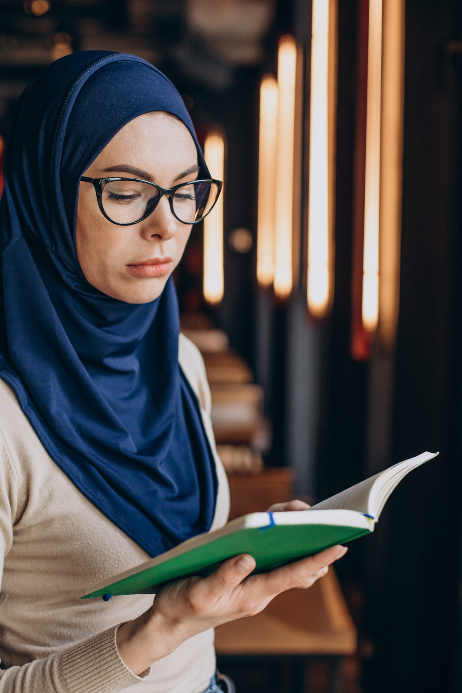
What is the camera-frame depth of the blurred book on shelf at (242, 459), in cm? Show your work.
Edges: (220, 459), (262, 458)
True span across the line of sight ≈ 20.5 cm
Span in the image = √((262 − 220)² + (459 − 458)²) = 42 px
Focal length ≈ 600 px
Depth = focal length × true span ÷ span in the image = 600 × 20.5 ÷ 42 = 292.9 cm
